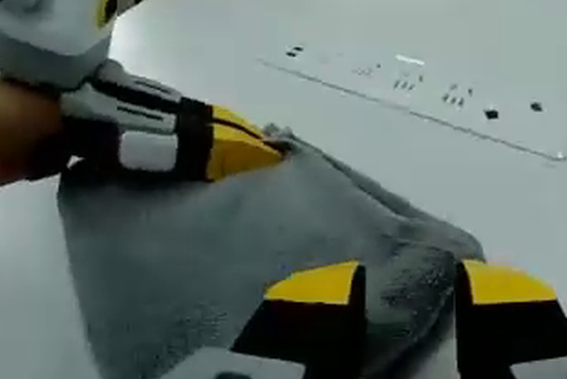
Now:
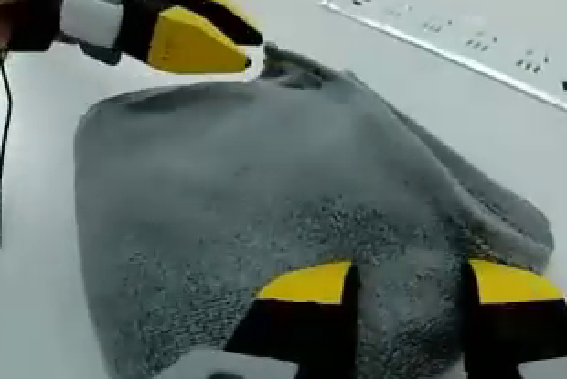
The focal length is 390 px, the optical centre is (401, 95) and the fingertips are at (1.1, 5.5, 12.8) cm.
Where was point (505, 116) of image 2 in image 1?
[434, 150]
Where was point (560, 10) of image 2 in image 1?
[482, 40]
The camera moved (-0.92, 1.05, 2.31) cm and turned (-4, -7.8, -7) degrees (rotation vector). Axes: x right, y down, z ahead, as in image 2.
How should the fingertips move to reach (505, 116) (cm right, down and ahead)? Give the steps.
Match in image 1: (434, 150)
Lens distortion: too large to triangulate
Depth ≈ 22.0 cm
Right of the camera = (x - centre x) · depth / focal length = (505 - 401) · 22.0 / 390 = 5.9 cm
Down from the camera = (y - centre y) · depth / focal length = (116 - 95) · 22.0 / 390 = 1.2 cm
Offset = (right, down, depth) - fingertips = (5.9, 1.2, 22.0) - (1.1, 5.5, 12.8) = (4.8, -4.3, 9.2) cm
Between the fingers? no
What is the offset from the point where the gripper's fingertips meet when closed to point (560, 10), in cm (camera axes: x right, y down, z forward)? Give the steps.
Match in image 1: (482, 40)
Lens distortion: too large to triangulate
Depth ≈ 31.1 cm
Right of the camera ≈ 13.7 cm
Down from the camera ≈ -7.4 cm
Offset = (right, down, depth) - fingertips = (13.7, -7.4, 31.1) - (1.1, 5.5, 12.8) = (12.6, -12.9, 18.3) cm
Between the fingers? no
